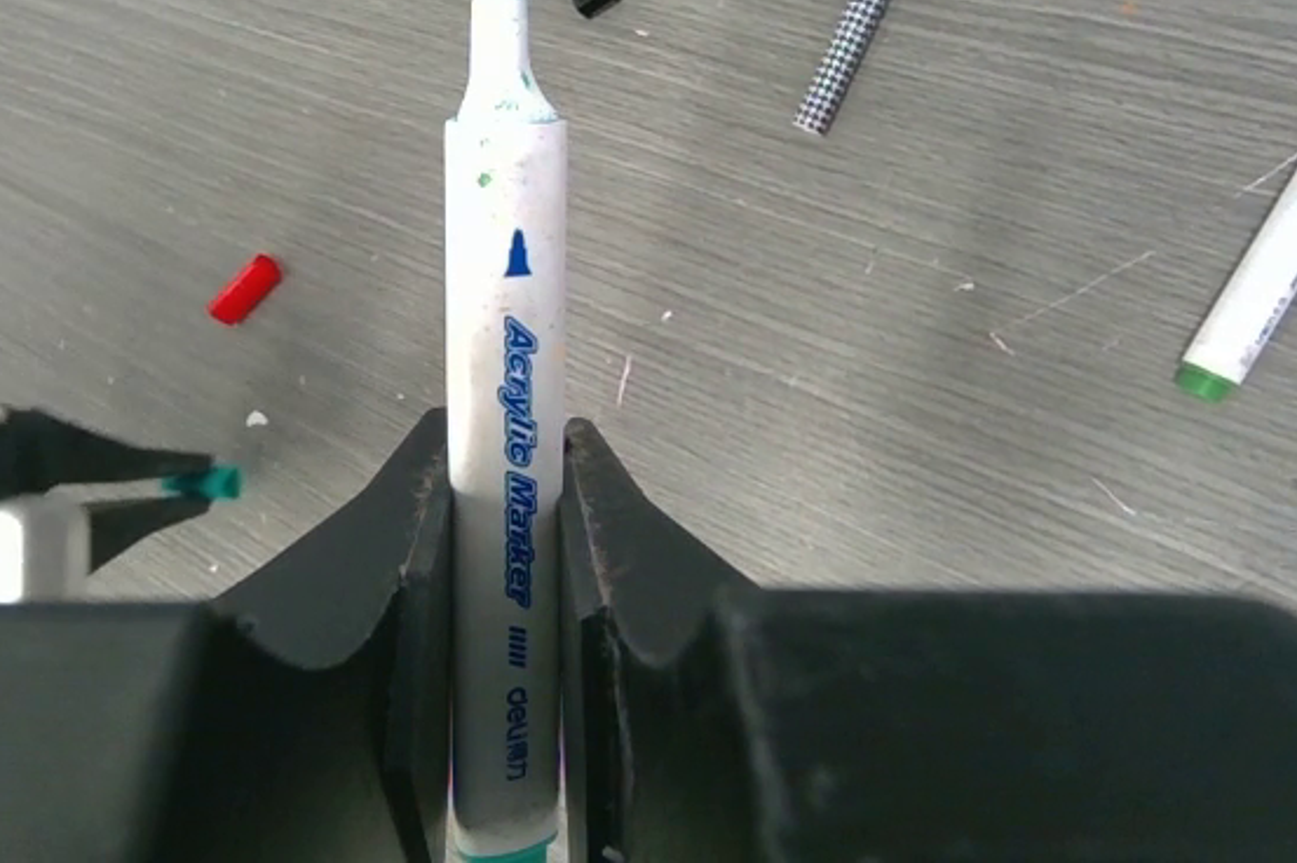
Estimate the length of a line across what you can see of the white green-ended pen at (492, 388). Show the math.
True size ≈ 1.2 cm
Edges: (449, 388), (561, 388)
Size in the image = 561 - 449 = 112 px
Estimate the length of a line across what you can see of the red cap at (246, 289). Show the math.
True size ≈ 3.4 cm
Edges: (216, 320), (276, 260)
Size in the image = sqrt((276 - 216)^2 + (320 - 260)^2) = 85 px
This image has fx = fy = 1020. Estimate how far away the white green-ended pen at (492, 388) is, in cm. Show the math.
Depth = focal length * true size / size in the image = 1020 * 1.2 / 112 = 10.9 cm
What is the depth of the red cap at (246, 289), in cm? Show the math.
Depth = focal length * true size / size in the image = 1020 * 3.4 / 85 = 40.8 cm
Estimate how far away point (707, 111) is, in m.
0.314
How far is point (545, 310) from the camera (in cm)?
10.5
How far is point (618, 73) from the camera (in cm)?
32.8
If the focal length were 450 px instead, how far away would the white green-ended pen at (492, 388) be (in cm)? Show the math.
Depth = focal length * true size / size in the image = 450 * 1.2 / 112 = 4.8 cm
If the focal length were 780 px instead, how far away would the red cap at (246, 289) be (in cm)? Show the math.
Depth = focal length * true size / size in the image = 780 * 3.4 / 85 = 31.2 cm
